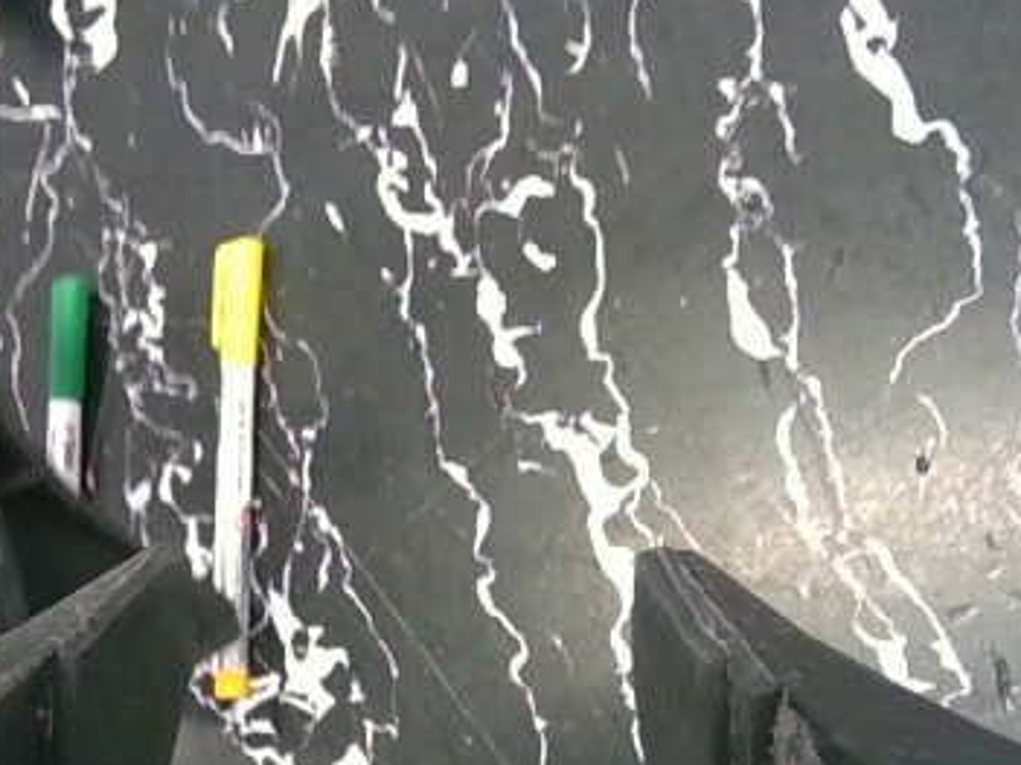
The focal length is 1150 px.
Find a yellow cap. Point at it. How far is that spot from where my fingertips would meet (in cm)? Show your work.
Where the fingertips would meet: at (410, 570), depth ≈ 14.9 cm
Yellow cap: at (242, 257), depth ≈ 35.8 cm
Forward = object depth - fingertip depth = 35.8 - 14.9 = 20.9 cm
Right of the fingertips ≈ -6.4 cm
Down from the fingertips ≈ -7.4 cm
Total distance = √(forward² + right² + down²) = √(20.9² + (-6.4)² + (-7.4)²) = 23.1 cm
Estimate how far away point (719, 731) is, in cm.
10.8
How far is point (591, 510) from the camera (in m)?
0.319
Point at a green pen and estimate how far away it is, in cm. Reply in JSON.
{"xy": [74, 298], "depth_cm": 37.5}
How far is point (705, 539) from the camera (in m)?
0.309
